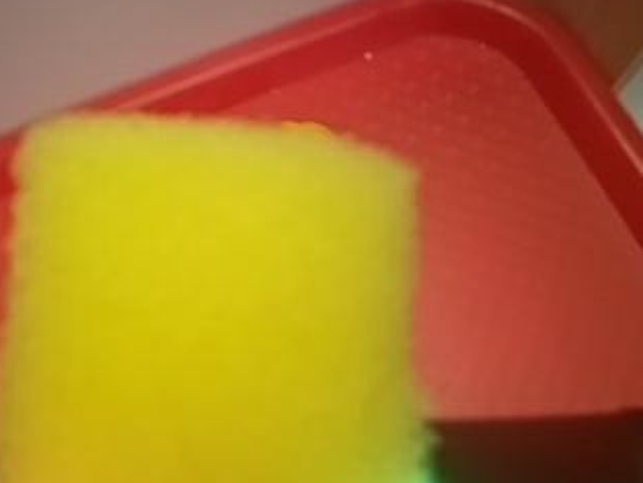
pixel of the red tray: <537, 241>
